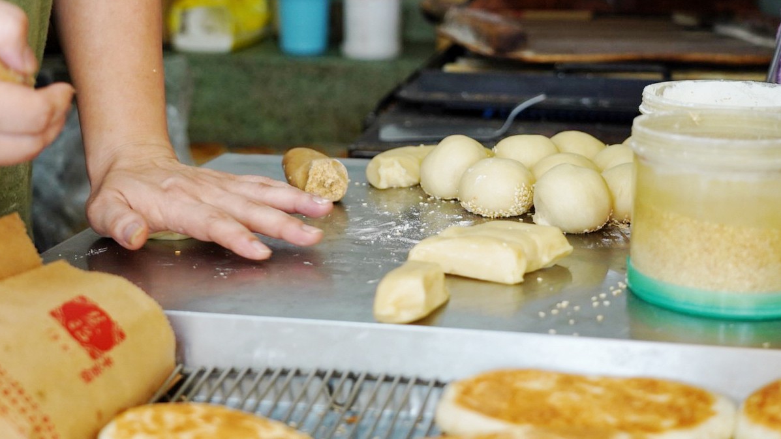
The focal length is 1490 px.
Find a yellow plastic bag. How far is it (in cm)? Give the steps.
Pixel: (220, 16)
Edges: (169, 30), (268, 4)
Size in the image = √((268 − 169)² + (30 − 4)²) = 102 px
Actual size ≈ 16.5 cm
Depth = focal length × actual size / size in the image = 1490 × 16.5 / 102 = 241.0 cm
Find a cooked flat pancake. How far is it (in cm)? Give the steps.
Pixel: (583, 408)
Edges: (441, 402), (734, 413)
Size in the image = √((734 − 441)² + (413 − 402)²) = 293 px
Actual size ≈ 14.9 cm
Depth = focal length × actual size / size in the image = 1490 × 14.9 / 293 = 75.8 cm
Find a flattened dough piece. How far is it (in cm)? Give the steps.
Pixel: (493, 249)
Edges: (407, 255), (571, 248)
Size in the image = √((571 − 407)² + (255 − 248)²) = 164 px
Actual size ≈ 9.8 cm
Depth = focal length × actual size / size in the image = 1490 × 9.8 / 164 = 89.0 cm
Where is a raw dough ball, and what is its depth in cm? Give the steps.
Pixel: (496, 188)
Edges: (459, 187), (533, 188)
Size in the image = √((533 − 459)² + (188 − 187)²) = 74 px
Actual size ≈ 5.1 cm
Depth = focal length × actual size / size in the image = 1490 × 5.1 / 74 = 102.7 cm
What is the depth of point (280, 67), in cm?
237.1
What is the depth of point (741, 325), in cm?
81.7
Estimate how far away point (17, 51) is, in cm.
74.0
